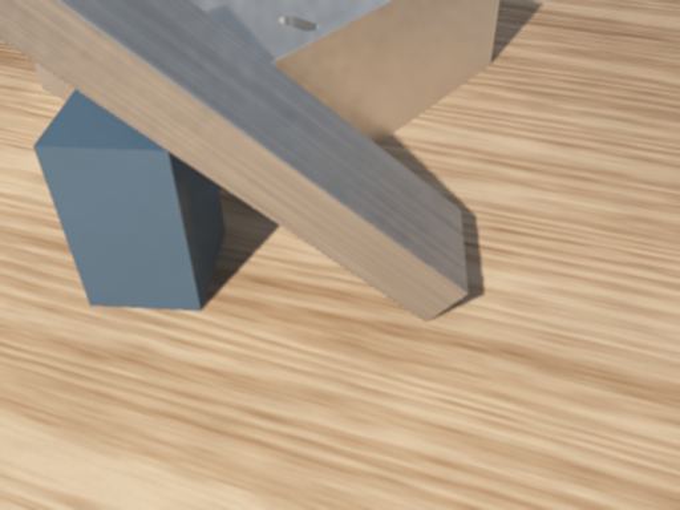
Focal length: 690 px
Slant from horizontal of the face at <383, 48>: 90 deg
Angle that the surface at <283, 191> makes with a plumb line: 0 deg
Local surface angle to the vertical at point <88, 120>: 90 deg
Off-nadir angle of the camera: 48 deg
